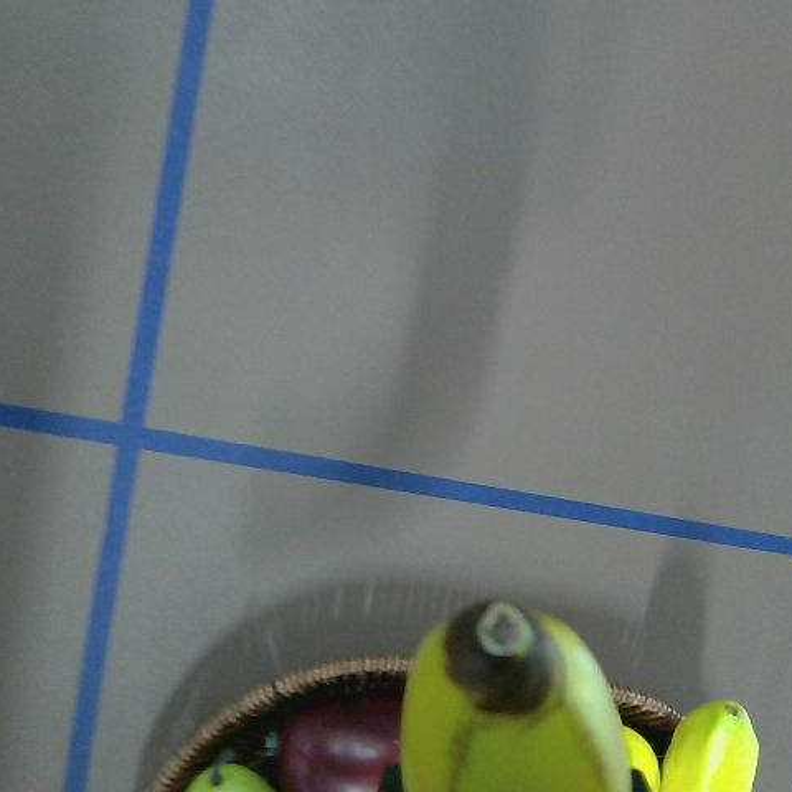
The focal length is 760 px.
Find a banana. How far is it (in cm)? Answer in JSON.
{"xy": [509, 710], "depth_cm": 13.3}
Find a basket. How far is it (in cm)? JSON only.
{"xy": [241, 726], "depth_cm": 33.5}
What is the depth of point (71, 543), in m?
0.342
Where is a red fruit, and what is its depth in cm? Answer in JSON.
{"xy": [340, 741], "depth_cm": 32.4}
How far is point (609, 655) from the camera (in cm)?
41.3
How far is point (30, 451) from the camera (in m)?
0.333
